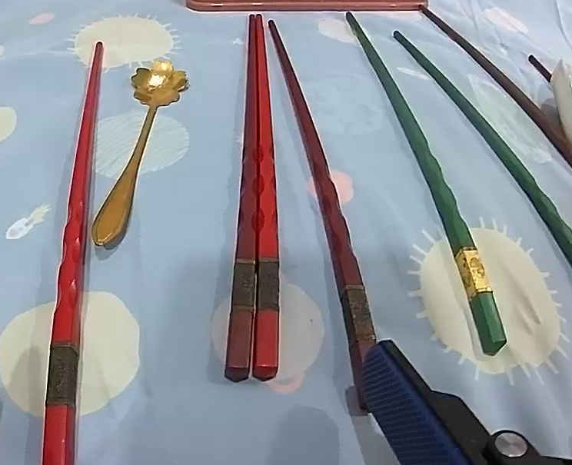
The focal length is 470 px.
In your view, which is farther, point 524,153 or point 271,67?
point 271,67

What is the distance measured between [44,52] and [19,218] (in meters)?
0.139

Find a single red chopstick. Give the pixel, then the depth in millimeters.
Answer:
(74,264), 145 millimeters

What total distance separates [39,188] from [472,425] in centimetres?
17.1

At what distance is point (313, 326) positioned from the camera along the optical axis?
5.77 inches

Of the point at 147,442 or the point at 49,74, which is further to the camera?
the point at 49,74

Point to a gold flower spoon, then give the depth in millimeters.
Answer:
[139, 156], 190 millimeters

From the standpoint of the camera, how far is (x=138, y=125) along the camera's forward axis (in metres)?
0.204

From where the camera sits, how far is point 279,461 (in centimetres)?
11.7

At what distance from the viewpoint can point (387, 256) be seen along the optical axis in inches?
6.55

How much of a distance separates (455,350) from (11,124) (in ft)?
0.702

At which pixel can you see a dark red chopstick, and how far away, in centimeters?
(330, 211), 17.4 centimeters

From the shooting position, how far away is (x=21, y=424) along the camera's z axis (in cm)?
11.0

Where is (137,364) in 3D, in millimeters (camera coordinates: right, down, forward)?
(-42, 39, 130)

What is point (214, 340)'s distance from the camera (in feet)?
0.459

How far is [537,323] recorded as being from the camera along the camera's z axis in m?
0.152

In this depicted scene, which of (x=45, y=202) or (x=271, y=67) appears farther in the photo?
(x=271, y=67)

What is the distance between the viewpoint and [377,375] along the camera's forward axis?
4.41 inches

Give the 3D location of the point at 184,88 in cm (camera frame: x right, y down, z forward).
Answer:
(-4.9, -7.2, 22.5)

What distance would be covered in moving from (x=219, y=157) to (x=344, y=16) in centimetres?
16.9
